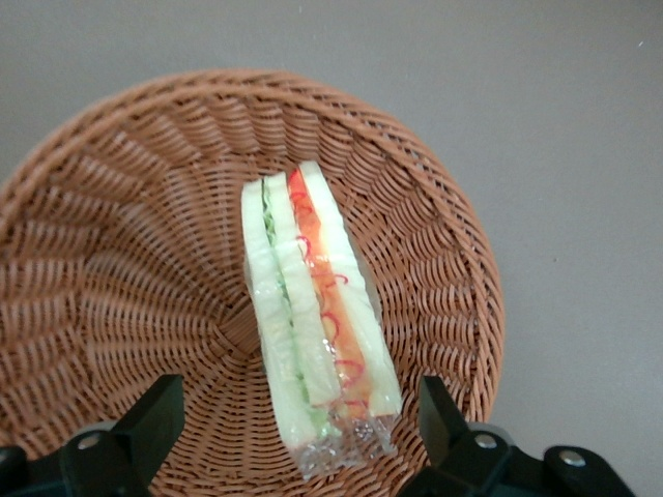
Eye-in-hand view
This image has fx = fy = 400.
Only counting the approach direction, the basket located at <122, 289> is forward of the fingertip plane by 93 millimeters.
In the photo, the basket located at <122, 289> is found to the left of the gripper.
